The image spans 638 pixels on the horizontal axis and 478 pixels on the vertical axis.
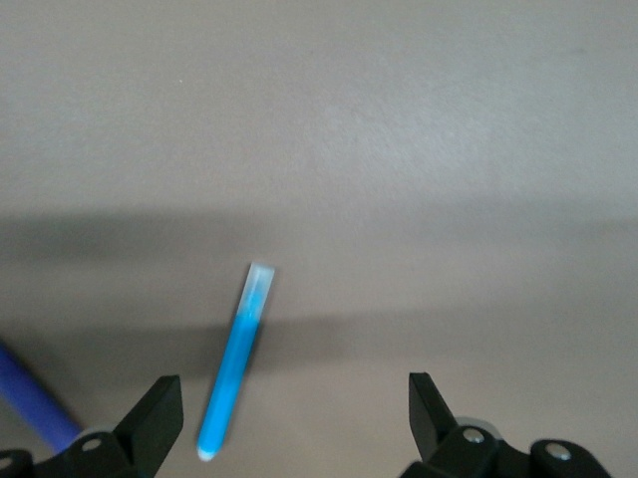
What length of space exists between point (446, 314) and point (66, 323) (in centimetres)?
24.9

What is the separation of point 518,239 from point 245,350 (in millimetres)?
201

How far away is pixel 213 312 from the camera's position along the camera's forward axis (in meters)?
0.250

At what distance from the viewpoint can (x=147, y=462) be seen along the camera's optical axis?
0.388 ft

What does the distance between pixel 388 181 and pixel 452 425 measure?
6.57 inches

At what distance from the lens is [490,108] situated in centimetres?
25.3

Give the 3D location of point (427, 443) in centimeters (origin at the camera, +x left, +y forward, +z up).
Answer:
(-3.4, 12.2, -6.5)

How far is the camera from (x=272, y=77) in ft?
0.770

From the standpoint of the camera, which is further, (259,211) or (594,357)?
(594,357)

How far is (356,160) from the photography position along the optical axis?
248 mm

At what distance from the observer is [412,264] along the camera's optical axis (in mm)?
261

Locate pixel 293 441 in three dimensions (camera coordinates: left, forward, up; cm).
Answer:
(1.9, 26.9, -14.1)

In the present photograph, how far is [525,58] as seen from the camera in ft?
0.825

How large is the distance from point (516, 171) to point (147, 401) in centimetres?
25.4

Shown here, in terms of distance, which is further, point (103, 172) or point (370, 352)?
point (370, 352)

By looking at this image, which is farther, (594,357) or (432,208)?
(594,357)

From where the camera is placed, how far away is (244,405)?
261 mm

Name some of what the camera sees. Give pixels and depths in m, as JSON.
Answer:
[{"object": "blue marker", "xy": [236, 362], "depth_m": 0.247}]
